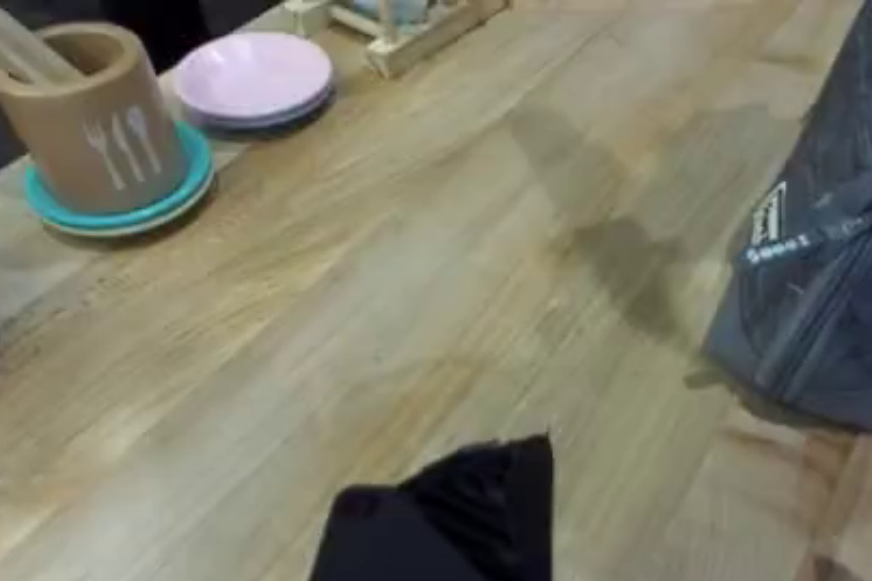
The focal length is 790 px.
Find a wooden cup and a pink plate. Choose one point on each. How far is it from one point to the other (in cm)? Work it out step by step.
Wooden cup: pixel (93, 126), depth ≈ 31.2 cm
Pink plate: pixel (255, 74), depth ≈ 41.4 cm
Difference across the image ≈ 6.7 cm
Depth difference = 41.4 − 31.2 = 10.2 cm
Total distance = √(difference across the image² + depth difference²) = √(6.7² + 10.2²) = 12.2 cm
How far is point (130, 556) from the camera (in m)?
0.261
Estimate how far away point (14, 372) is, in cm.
30.6
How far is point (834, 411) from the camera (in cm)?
28.6
